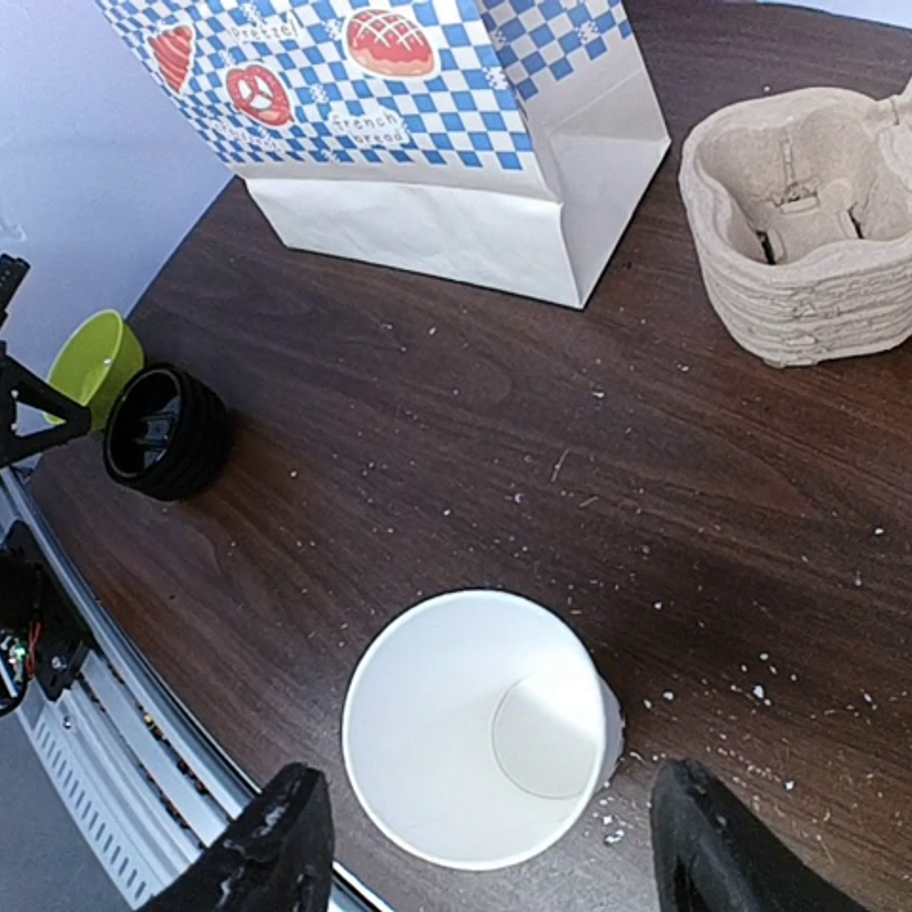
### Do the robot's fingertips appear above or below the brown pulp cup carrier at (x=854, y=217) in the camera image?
Below.

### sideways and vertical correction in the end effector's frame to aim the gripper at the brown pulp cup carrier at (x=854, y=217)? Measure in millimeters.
Right by 171 millimeters; up by 86 millimeters.

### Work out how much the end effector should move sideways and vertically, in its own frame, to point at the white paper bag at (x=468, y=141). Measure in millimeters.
Left by 8 millimeters; up by 110 millimeters.

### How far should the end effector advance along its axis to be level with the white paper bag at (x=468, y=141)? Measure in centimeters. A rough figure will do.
26 centimeters.

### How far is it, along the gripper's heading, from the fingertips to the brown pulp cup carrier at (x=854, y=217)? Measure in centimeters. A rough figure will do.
21 centimeters.

